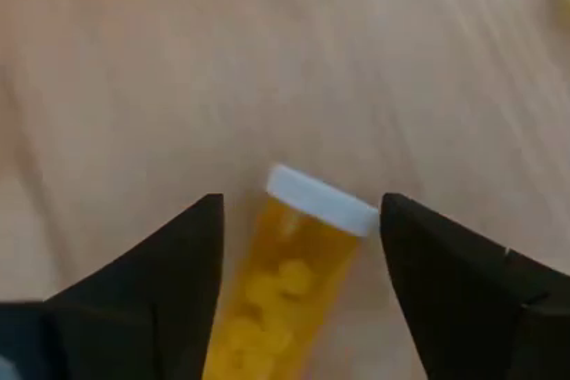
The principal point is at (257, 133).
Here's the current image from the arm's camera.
Along the camera's axes (x right, y down, z forward), how many cm is the orange medicine bottle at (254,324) from the gripper's fingertips in x, in y, and in z? Make each value positive if it lies on that axis's positive side of the fingertips. (-1.2, 2.8, 0.0)
